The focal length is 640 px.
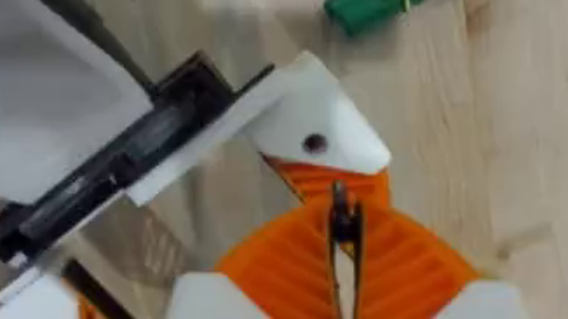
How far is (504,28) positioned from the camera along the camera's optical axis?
433 millimetres

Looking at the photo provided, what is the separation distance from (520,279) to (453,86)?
15.8 cm

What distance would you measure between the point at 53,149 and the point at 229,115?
0.059 m

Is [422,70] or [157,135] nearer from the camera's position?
[157,135]

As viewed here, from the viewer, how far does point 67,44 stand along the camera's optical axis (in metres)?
0.181

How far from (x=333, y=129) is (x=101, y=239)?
0.244 meters

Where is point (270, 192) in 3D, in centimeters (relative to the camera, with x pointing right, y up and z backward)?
(-0.9, -2.3, -44.1)

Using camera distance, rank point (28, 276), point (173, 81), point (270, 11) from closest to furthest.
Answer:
1. point (173, 81)
2. point (28, 276)
3. point (270, 11)

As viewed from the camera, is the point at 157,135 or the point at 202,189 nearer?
the point at 157,135

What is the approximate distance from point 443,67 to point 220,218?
7.30 inches

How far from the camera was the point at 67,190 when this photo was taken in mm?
234

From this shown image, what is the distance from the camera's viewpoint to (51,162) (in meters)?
0.217

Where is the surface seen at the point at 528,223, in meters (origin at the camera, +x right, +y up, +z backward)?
(0.183, -0.048, -0.461)

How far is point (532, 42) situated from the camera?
1.432ft

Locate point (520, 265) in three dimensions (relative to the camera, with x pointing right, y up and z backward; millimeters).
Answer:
(179, -80, -467)

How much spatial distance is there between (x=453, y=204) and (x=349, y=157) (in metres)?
0.223

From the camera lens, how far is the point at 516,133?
447 mm

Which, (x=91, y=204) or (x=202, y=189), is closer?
(x=91, y=204)

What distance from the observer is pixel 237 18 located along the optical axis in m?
0.418

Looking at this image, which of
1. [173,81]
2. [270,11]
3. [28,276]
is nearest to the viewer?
[173,81]

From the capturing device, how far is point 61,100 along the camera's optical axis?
7.67 inches

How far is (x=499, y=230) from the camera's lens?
0.460 meters

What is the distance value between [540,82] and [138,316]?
1.077 feet
